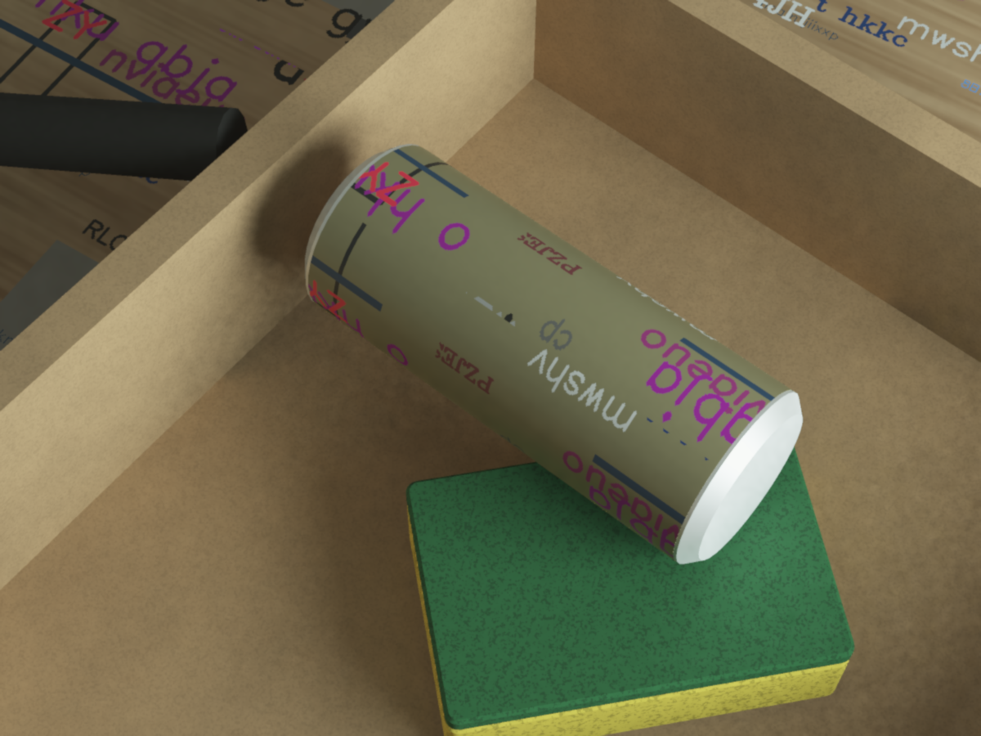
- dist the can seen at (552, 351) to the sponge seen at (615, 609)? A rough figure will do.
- about 7 cm
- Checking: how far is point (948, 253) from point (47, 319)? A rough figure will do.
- about 25 cm
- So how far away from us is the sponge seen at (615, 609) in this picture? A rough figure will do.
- about 46 cm
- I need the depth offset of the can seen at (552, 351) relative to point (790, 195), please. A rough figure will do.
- about -10 cm
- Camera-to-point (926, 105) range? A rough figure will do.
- about 59 cm
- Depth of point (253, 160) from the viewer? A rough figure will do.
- about 49 cm
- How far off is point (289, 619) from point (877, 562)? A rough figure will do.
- about 17 cm
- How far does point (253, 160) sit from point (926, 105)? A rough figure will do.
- about 24 cm
